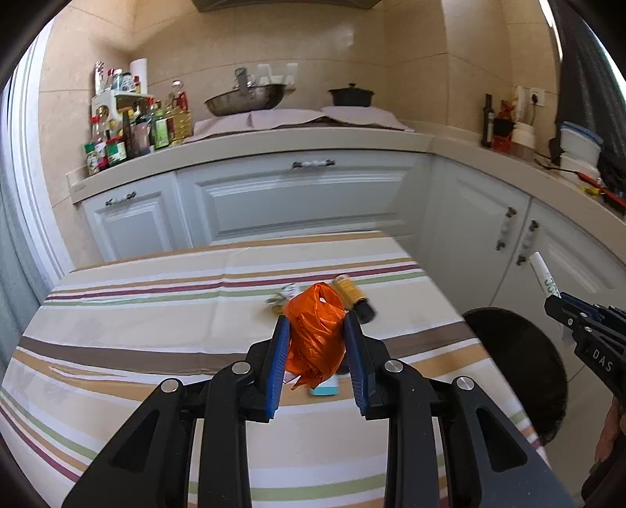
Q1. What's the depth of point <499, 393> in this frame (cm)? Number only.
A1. 16.2

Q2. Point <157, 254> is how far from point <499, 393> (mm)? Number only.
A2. 574

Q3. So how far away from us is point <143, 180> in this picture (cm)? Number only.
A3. 52.9

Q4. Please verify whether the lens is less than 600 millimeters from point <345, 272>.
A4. yes

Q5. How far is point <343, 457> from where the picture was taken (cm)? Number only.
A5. 14.1

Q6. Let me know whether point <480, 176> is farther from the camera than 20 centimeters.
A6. yes

